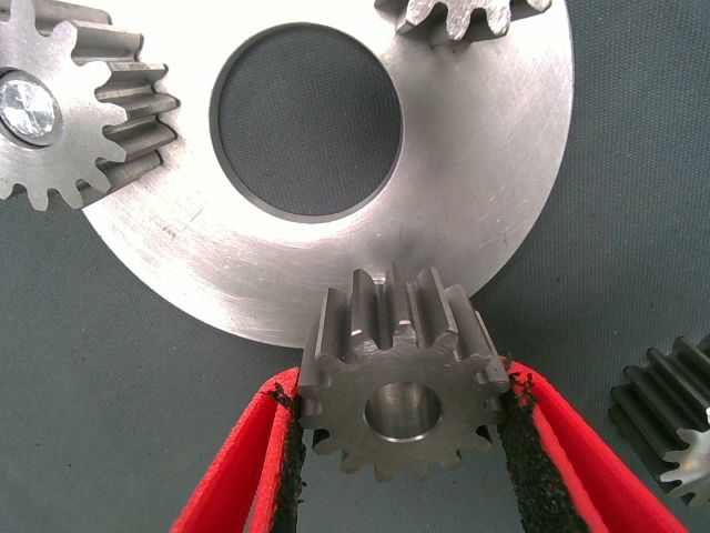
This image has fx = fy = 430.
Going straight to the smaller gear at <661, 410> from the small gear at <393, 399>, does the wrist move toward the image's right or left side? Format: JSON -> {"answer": "right"}
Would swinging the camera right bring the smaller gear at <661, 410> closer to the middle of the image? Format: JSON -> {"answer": "yes"}
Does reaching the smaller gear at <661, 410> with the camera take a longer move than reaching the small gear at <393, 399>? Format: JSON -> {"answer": "yes"}
